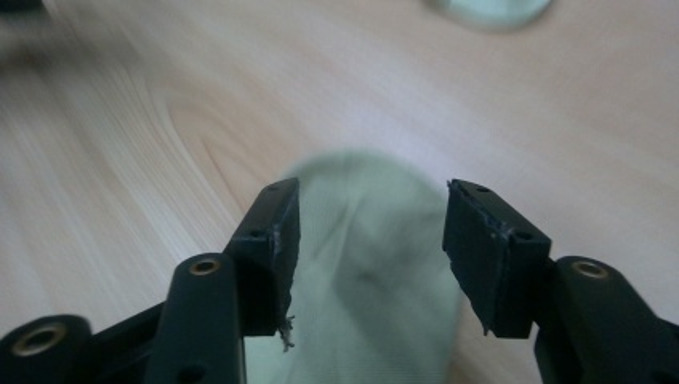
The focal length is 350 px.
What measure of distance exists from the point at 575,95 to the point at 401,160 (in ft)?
0.298

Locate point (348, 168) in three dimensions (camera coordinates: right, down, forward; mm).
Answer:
(4, -11, 166)

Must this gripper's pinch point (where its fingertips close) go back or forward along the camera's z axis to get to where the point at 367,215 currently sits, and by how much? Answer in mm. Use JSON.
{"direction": "forward", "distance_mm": 43}

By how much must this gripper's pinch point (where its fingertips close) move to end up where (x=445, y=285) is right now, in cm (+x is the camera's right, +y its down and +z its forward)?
(3.2, 3.0, 2.1)

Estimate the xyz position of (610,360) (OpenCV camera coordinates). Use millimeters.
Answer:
(37, 23, 47)

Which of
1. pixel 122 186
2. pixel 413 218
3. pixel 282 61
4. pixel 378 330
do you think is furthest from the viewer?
pixel 282 61

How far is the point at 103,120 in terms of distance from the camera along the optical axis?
0.201 meters

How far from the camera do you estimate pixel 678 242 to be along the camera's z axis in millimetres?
133

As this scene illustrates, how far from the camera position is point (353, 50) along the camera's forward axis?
0.200 meters

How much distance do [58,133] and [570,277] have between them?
25.2 cm

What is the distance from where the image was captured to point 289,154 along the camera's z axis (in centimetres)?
17.5

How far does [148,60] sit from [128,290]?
0.146 meters

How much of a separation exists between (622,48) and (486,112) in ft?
0.260

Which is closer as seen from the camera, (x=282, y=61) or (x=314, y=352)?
(x=314, y=352)

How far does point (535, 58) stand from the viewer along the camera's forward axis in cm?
18.0

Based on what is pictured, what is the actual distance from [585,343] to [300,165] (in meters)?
0.136

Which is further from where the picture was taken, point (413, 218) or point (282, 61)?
point (282, 61)

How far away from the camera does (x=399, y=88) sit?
183 mm

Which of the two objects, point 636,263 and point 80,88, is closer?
point 636,263

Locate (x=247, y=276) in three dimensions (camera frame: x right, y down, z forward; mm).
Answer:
(-19, 18, 74)

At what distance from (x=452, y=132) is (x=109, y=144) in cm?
18.4

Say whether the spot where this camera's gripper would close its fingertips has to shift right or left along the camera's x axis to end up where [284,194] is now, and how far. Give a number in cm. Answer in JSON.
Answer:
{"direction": "left", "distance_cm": 2.4}

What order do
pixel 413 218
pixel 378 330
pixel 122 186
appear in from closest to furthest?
1. pixel 378 330
2. pixel 413 218
3. pixel 122 186

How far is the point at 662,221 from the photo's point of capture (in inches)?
5.39

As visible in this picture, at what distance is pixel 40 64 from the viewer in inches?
9.04

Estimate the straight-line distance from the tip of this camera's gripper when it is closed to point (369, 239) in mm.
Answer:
40

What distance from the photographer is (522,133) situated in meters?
0.162
